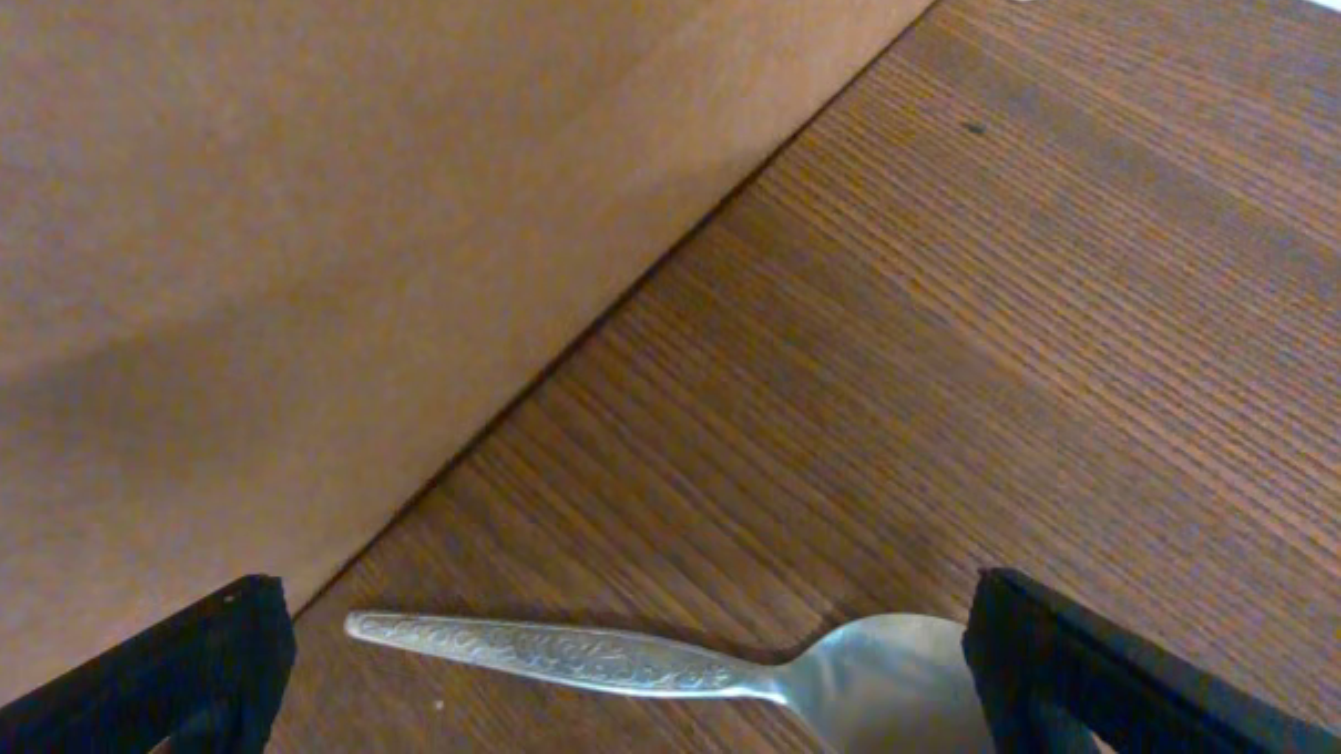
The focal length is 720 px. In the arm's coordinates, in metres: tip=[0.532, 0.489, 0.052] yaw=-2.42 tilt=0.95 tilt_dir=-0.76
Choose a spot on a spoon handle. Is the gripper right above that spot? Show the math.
Spoon handle: pixel (610, 661)
Where the gripper would land: (659, 652)
Error right in the picture ≈ -0.010 m
Error up in the picture ≈ -0.001 m
Picture right, in the arm's axes = (cos(yaw), sin(yaw)) = (cos(-2.42), sin(-2.42)) = (-0.751, -0.661)
Picture up, in the arm's axes = (-sin(yaw), cos(yaw)) = (0.661, -0.751)
Move = error right × picture right + error up × picture up = -0.010 × (-0.751, -0.661) + (-0.001) × (0.661, -0.751) = (0.007, 0.007) m
New position = tip + move = (0.532, 0.489) + (0.007, 0.007) = (0.539, 0.496) m
Distance to move = √(0.007² + 0.007²) = 0.010 m
Lined up (within 0.02 m)? 0.010 < 0.02, so yes
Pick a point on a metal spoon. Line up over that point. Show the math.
Metal spoon: pixel (881, 690)
Where the gripper would land: (659, 652)
Error right in the picture ≈ 0.042 m
Error up in the picture ≈ -0.007 m
Picture right, in the arm's axes = (cos(yaw), sin(yaw)) = (cos(-2.42), sin(-2.42)) = (-0.751, -0.661)
Picture up, in the arm's axes = (-sin(yaw), cos(yaw)) = (0.661, -0.751)
Move = error right × picture right + error up × picture up = 0.042 × (-0.751, -0.661) + (-0.007) × (0.661, -0.751) = (-0.036, -0.023) m
New position = tip + move = (0.532, 0.489) + (-0.036, -0.023) = (0.496, 0.466) m
Distance to move = √((-0.036)² + (-0.023)²) = 0.043 m
Lined up before moving (within 0.02 m)? 0.043 ≥ 0.02, so no
